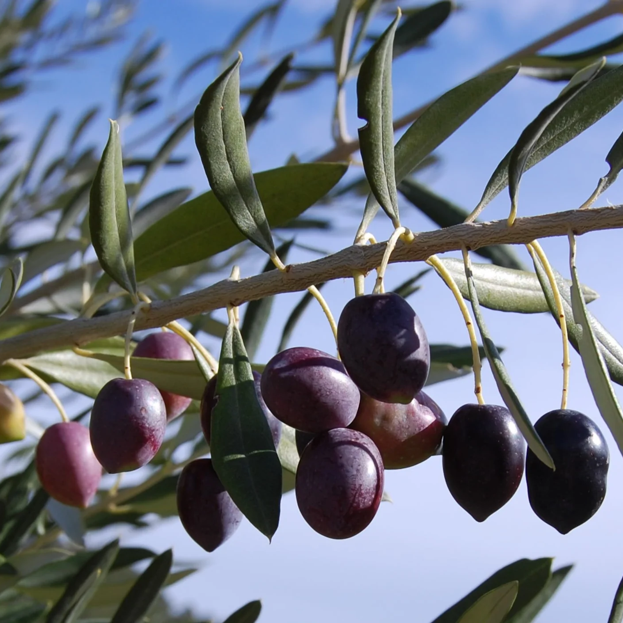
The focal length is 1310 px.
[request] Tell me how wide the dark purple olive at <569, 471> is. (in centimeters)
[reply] My estimate is 1.6 cm.
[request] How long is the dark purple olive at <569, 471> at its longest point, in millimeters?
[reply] It comes to about 24 mm.
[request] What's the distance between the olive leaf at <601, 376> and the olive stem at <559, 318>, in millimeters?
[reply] Around 36 mm.
